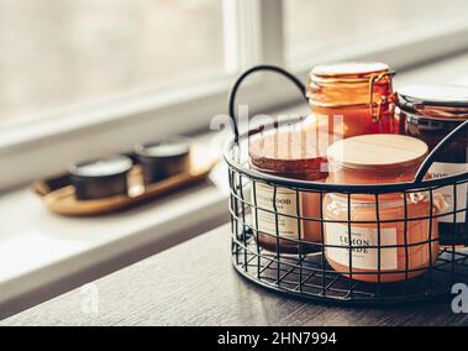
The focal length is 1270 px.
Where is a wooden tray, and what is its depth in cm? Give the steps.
Pixel: (136, 187)
Edge pixels: (45, 204), (217, 160)
Apparent size = √((217 - 45)² + (204 - 160)²) = 178 px
True size ≈ 23.4 cm
Depth = focal length · true size / apparent size = 1270 · 23.4 / 178 = 167.0 cm
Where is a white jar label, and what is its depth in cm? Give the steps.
Pixel: (362, 246)
Edge pixels: (325, 239), (396, 253)
Apparent size = √((396 - 325)² + (253 - 239)²) = 72 px
True size ≈ 6.3 cm
Depth = focal length · true size / apparent size = 1270 · 6.3 / 72 = 111.1 cm
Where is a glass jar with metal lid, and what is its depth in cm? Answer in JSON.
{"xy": [458, 156], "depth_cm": 115.1}
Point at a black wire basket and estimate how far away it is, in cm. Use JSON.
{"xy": [346, 276], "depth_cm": 113.8}
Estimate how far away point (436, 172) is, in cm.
115.2
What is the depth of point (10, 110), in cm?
176.1
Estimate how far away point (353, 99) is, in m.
1.189
